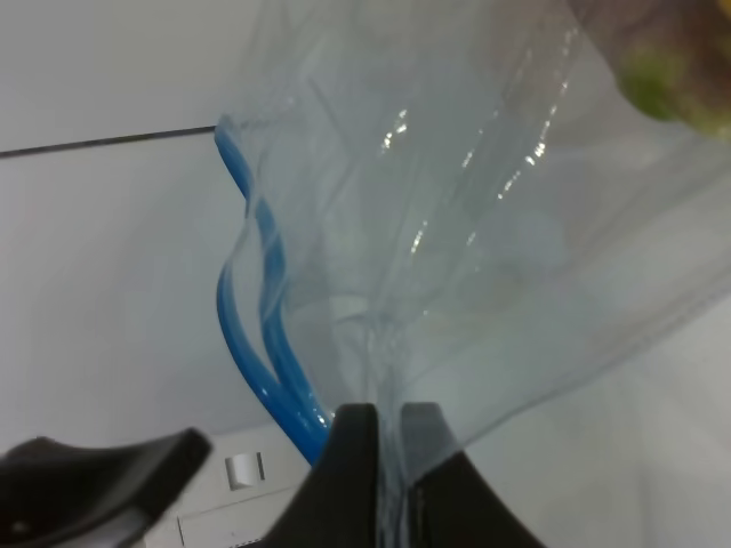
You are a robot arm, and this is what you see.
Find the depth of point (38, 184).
62.9 centimeters

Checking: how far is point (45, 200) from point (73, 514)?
61.4 centimeters

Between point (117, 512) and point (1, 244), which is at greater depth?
Point (1, 244)

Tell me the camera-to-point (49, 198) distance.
63.6 centimeters

